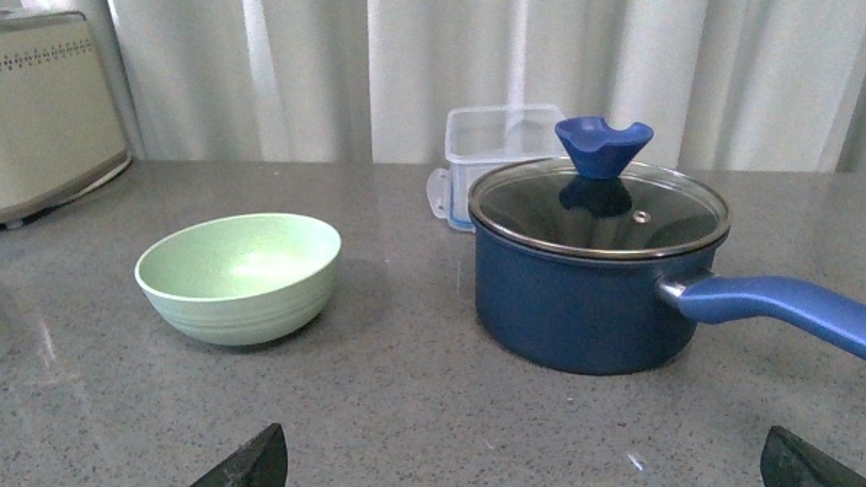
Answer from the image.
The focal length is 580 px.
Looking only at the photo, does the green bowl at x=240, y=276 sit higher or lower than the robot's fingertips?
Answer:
Higher.
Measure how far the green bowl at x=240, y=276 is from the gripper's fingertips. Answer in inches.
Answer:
15.4 in.
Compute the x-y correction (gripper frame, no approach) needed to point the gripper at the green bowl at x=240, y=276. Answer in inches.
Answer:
Left by 7.2 in, then down by 5.1 in.
